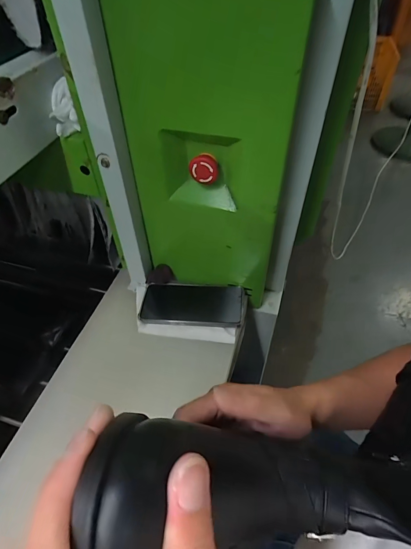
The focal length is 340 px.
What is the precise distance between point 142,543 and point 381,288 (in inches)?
72.71

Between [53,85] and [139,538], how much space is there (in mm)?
462

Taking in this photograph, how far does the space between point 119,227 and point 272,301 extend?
0.292 metres

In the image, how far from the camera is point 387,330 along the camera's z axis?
1.571 meters

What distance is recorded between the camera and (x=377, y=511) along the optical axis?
0.684 feet

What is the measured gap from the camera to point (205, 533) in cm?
13.7

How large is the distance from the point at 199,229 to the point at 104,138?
0.581 feet

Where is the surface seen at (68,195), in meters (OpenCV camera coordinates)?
(-0.219, -0.127, 0.543)

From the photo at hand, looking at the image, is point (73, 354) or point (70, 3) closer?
point (70, 3)

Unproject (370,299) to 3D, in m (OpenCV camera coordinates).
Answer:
(0.806, 0.121, 1.624)

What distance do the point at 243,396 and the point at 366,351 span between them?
1465 millimetres

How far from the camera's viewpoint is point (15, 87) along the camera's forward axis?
1.195 ft

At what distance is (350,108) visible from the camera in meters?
0.454

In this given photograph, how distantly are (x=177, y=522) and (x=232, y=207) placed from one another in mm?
375

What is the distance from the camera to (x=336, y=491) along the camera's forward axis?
22.2 cm

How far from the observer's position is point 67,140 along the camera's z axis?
17.55 inches

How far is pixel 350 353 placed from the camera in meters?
1.500

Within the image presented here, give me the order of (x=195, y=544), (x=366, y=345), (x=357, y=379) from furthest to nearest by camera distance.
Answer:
(x=366, y=345) → (x=357, y=379) → (x=195, y=544)

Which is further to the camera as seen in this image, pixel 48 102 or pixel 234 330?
pixel 234 330

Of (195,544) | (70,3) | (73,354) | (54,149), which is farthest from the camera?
(73,354)

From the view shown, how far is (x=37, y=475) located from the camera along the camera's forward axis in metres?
0.445

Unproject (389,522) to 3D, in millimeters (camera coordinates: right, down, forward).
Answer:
(113, 152, 202)

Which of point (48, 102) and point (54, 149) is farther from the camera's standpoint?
point (54, 149)
